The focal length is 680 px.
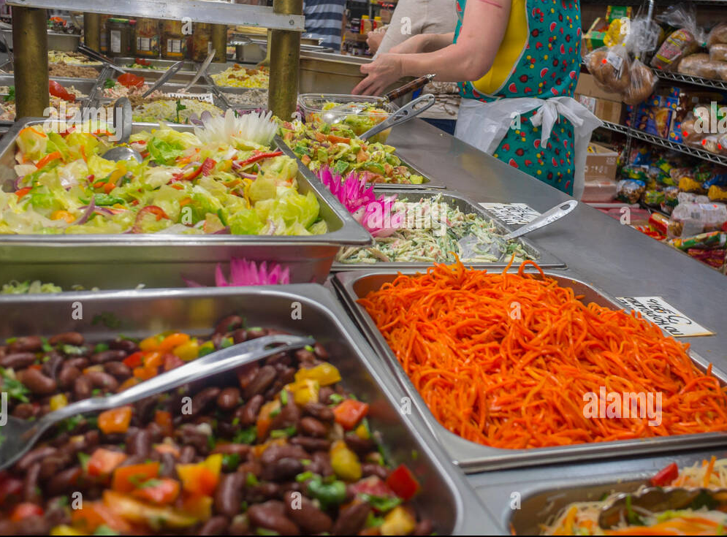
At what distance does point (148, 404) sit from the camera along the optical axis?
0.92m

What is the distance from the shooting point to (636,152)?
18.6ft

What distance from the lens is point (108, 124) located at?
2.27 m

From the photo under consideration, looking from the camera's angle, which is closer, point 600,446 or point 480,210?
point 600,446

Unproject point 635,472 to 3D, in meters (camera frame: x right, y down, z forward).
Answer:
(0.42, 0.32, 1.04)

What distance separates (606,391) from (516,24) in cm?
229

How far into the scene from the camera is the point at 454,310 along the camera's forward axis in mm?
1500

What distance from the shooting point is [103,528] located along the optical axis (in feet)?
2.39

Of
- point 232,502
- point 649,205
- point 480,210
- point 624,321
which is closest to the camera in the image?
point 232,502

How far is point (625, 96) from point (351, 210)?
4.17m

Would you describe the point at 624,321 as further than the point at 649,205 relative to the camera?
No

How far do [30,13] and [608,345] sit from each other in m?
1.86

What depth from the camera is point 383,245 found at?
1939mm

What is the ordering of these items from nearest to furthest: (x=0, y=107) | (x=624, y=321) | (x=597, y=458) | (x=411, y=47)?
1. (x=597, y=458)
2. (x=624, y=321)
3. (x=0, y=107)
4. (x=411, y=47)

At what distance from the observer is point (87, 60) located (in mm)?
4262

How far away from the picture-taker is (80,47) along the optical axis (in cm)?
392

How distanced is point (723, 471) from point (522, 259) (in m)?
0.97

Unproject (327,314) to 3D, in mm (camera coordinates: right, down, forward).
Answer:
(-58, 75, 1116)

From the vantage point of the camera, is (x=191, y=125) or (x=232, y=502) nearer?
(x=232, y=502)

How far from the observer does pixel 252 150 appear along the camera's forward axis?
1.99 meters

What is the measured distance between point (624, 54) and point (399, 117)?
3103mm

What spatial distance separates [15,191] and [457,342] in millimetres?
1125

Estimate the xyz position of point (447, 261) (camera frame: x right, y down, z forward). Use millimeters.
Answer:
(237, -21, 1892)
